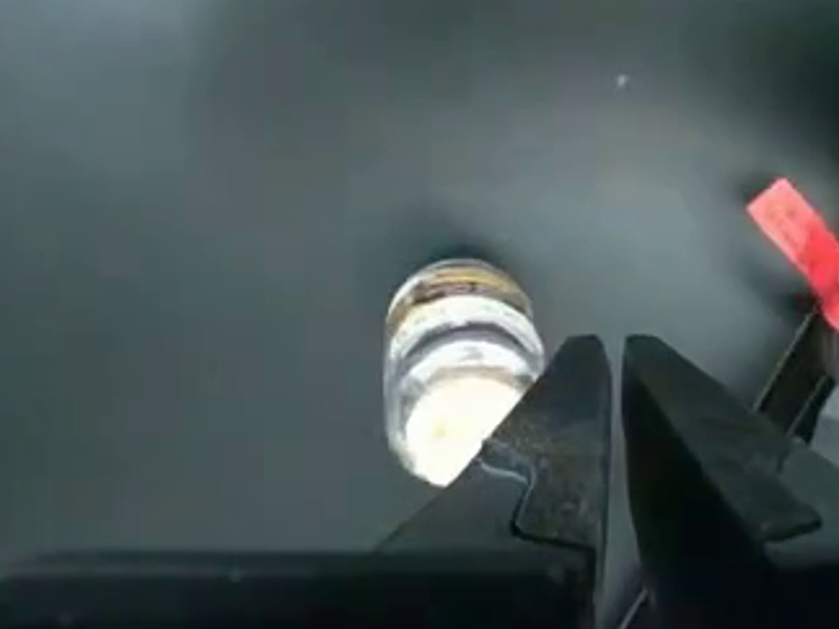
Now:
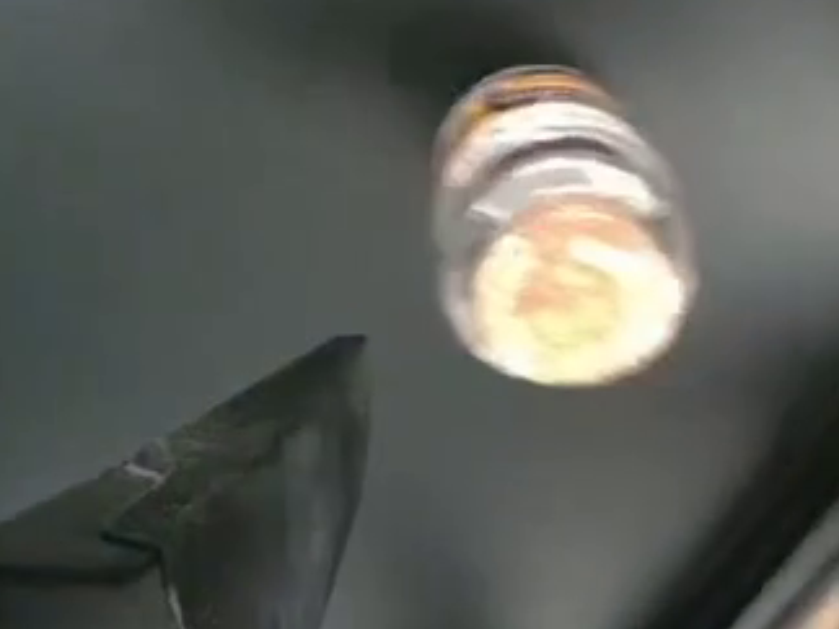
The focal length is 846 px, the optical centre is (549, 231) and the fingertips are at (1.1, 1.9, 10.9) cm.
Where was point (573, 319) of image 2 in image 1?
[470, 443]
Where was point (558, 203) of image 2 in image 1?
[459, 370]
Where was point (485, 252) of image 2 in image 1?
[412, 404]
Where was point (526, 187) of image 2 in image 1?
[438, 360]
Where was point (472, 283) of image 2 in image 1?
[406, 424]
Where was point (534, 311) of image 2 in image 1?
[443, 440]
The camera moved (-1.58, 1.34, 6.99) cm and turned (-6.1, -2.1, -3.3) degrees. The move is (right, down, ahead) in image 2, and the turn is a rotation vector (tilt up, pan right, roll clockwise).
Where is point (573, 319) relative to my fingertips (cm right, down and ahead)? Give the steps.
Same point in image 1: (470, 443)
Lens distortion: small
Corrected for the turn = (470, 443) rotated by (6.1, 2.1, 3.3) degrees = (493, 345)
Disparity in x = 493 - 573 = -80 px
Pixels from centre = 493 - 549 = -56 px
Depth = (focal length * move right - pixels from centre * move ahead) / disparity = (846 * (-1.58) - (-56) * 6.99) / (-80) = (-1336.68 - (-391.44)) / (-80) = -945.24 / (-80) = 11.8 cm
Right of the camera = (x - centre x) * depth / focal length = (573 - 549) * 11.8 / 846 = 0.3 cm
Down from the camera = (y - centre y) * depth / focal length = (319 - 231) * 11.8 / 846 = 1.2 cm
Offset = (right, down, depth) - fingertips = (0.3, 1.2, 11.8) - (1.1, 1.9, 10.9) = (-0.8, -0.7, 0.9) cm
Between the fingers? maybe
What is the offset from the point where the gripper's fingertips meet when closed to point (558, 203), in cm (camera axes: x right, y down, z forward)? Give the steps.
Same point in image 1: (459, 370)
Lens distortion: small
Corrected for the turn = (459, 370) rotated by (6.1, 2.1, 3.3) degrees = (486, 274)
Disparity in x = 486 - 558 = -72 px
Pixels from centre = 486 - 549 = -63 px
Depth = (focal length * move right - pixels from centre * move ahead) / disparity = (846 * (-1.58) - (-63) * 6.99) / (-72) = (-1336.68 - (-440.37)) / (-72) = -896.31 / (-72) = 12.4 cm
Right of the camera = (x - centre x) * depth / focal length = (558 - 549) * 12.4 / 846 = 0.1 cm
Down from the camera = (y - centre y) * depth / focal length = (203 - 231) * 12.4 / 846 = -0.4 cm
Offset = (right, down, depth) - fingertips = (0.1, -0.4, 12.4) - (1.1, 1.9, 10.9) = (-1.0, -2.3, 1.5) cm
Between the fingers? no
